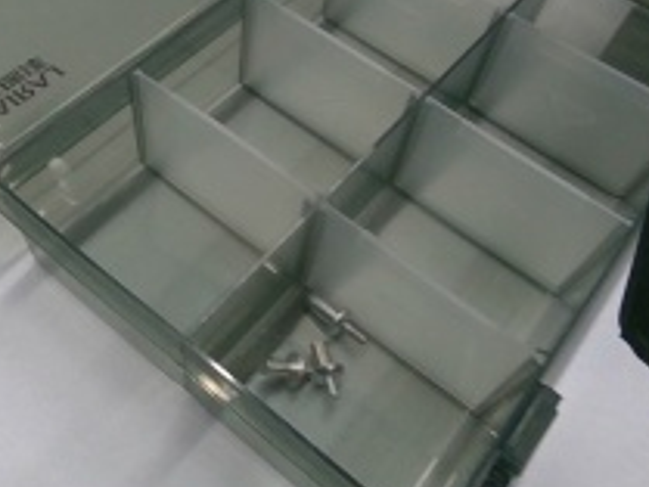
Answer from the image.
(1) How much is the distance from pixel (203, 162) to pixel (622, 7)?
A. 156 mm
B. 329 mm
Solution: A. 156 mm
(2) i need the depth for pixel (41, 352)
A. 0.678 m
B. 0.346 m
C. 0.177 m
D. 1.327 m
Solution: C. 0.177 m
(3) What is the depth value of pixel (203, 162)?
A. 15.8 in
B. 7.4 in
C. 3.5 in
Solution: B. 7.4 in
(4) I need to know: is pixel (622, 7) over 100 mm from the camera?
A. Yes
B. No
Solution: A. Yes
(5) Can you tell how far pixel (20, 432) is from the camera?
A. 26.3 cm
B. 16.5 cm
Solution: B. 16.5 cm
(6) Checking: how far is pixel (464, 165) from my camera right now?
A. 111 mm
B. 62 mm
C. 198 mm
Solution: C. 198 mm
